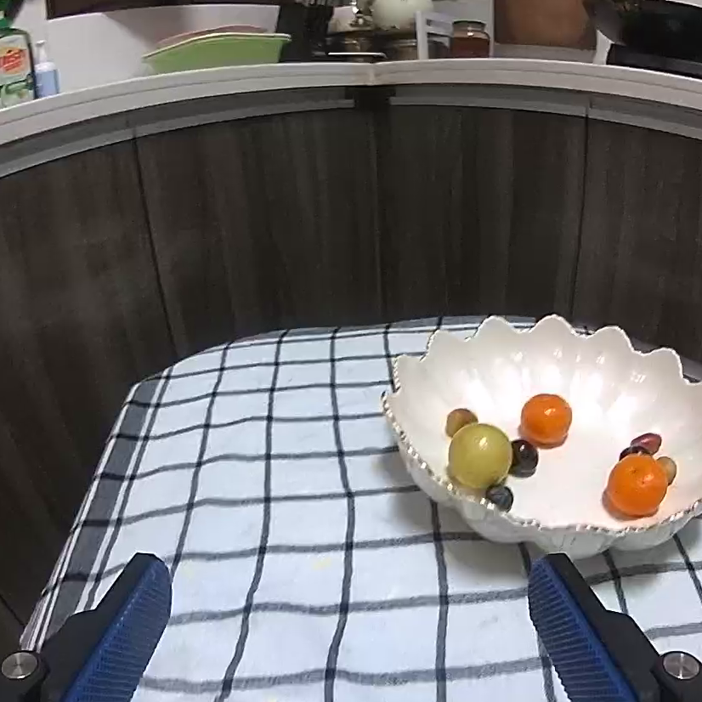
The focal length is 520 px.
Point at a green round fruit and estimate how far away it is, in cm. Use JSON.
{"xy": [480, 449], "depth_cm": 36.1}
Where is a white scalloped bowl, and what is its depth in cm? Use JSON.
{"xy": [621, 391], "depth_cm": 44.0}
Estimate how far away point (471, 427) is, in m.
0.373
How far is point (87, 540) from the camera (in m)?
0.353
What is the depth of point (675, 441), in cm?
38.0
